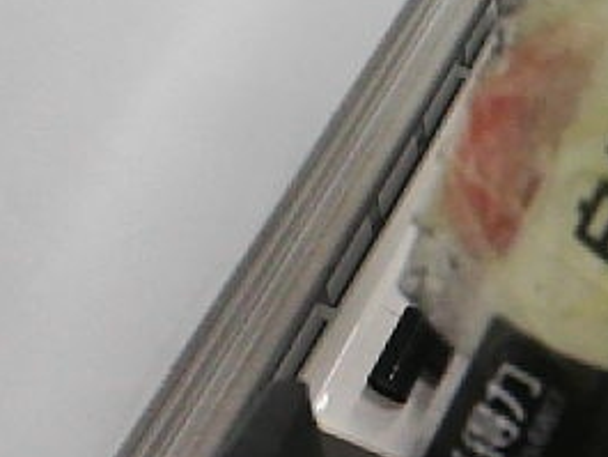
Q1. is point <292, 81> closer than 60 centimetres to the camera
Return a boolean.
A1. true

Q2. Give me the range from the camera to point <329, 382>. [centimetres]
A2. 41.0

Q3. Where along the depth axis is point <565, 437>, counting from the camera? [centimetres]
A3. 9.6

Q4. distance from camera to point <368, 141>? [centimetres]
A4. 27.4

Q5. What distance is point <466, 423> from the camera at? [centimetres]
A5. 9.6

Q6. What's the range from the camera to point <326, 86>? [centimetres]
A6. 26.8

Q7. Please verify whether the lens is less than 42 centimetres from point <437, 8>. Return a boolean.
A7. true

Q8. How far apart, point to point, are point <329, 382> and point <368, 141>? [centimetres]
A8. 15.6

